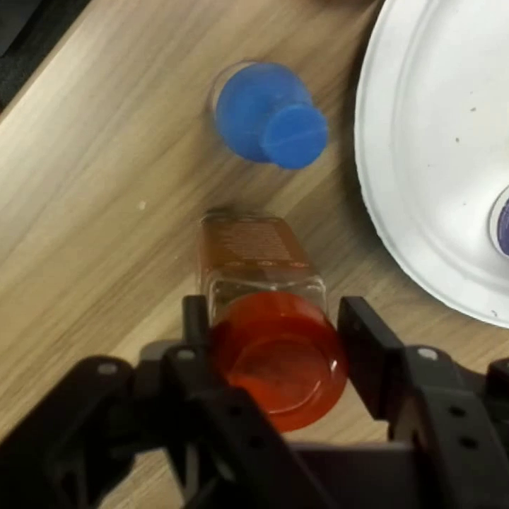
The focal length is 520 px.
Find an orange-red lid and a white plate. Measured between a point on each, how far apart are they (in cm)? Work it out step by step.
Orange-red lid: at (278, 347), depth ≈ 15.4 cm
White plate: at (457, 131), depth ≈ 24.0 cm
Gap in the image plane ≈ 13.1 cm
Depth gap = 24.0 - 15.4 = 8.6 cm
Straight-line distance = √(gap in the image plane² + depth gap²) = √(13.1² + 8.6²) = 15.7 cm
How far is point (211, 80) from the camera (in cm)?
23.2
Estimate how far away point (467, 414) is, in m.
0.096
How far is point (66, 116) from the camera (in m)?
0.237
